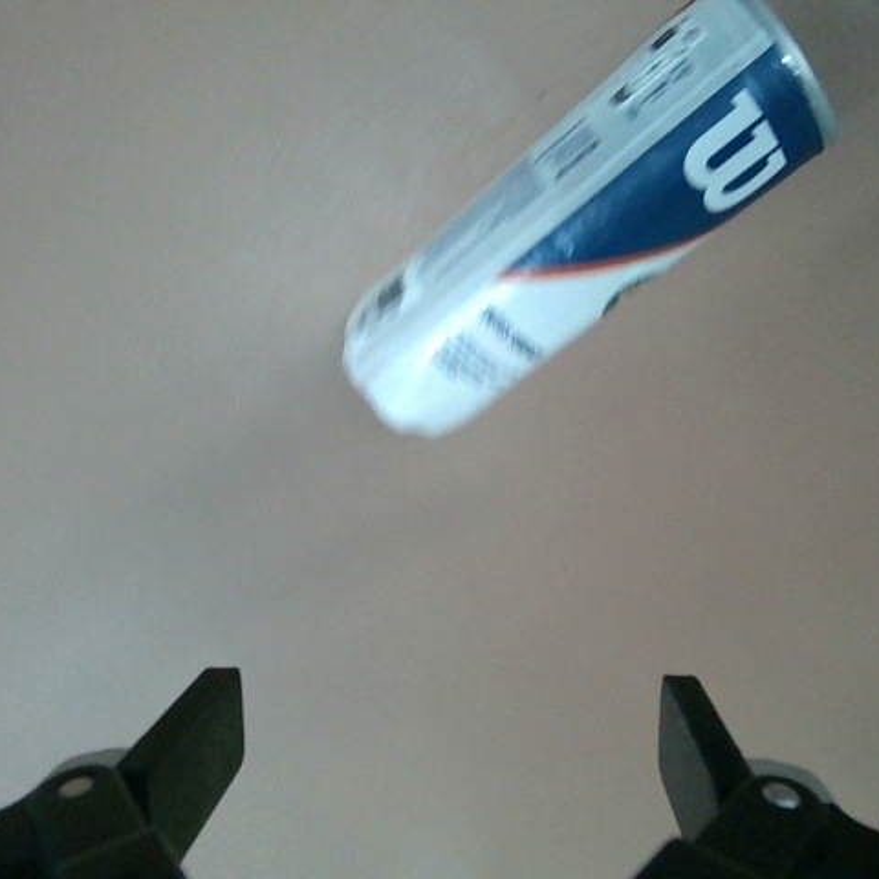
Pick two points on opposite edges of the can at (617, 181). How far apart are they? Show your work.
Actual span ≈ 20.8 cm
Edge pixels: (353, 384), (796, 46)
Span in pixels = sqrt((796 - 353)^2 + (384 - 46)^2) = 557 px
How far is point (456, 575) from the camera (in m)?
0.441
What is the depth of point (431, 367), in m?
0.298
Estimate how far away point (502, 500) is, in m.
0.410
